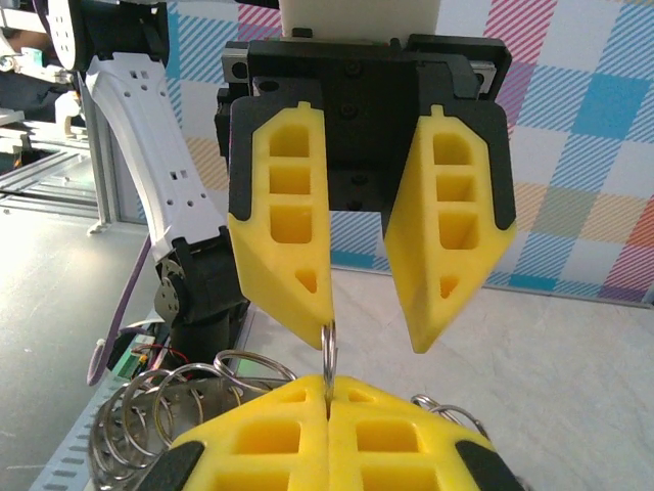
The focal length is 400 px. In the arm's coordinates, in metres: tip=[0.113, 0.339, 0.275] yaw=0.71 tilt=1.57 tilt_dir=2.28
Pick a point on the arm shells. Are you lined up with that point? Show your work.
Arm shells: at (153, 143)
Going straight down, the gripper lands at: (328, 398)
Error right in the image ≈ -0.157 m
Error up in the image ≈ 0.304 m
Image right, in the arm's axes = (cos(yaw), sin(yaw)) = (cos(0.71), sin(0.71)) = (0.758, 0.652)
Image up, in the arm's axes = (-sin(yaw), cos(yaw)) = (-0.652, 0.758)
Move = error right × image right + error up × image up = -0.157 × (0.758, 0.652) + 0.304 × (-0.652, 0.758) = (-0.317, 0.128) m
New position = tip + move = (0.113, 0.339) + (-0.317, 0.128) = (-0.204, 0.467) m
Distance to move = √((-0.317)² + 0.128²) = 0.342 m
Lined up (within 0.02 m)? 0.342 ≥ 0.02, so no
